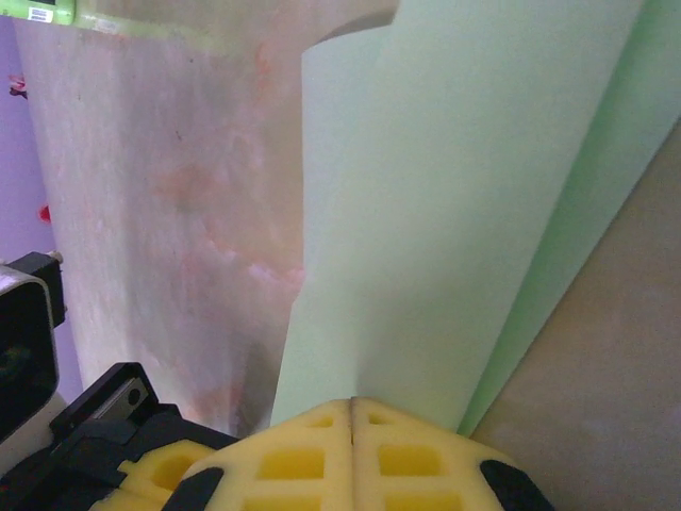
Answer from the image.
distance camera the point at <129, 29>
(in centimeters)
18.7 cm
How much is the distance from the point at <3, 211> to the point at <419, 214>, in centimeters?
67.4 cm
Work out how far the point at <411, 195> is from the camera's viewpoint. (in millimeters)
76 mm
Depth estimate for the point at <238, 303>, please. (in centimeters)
14.6 cm
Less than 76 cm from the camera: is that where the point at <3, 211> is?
yes
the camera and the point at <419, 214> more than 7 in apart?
no
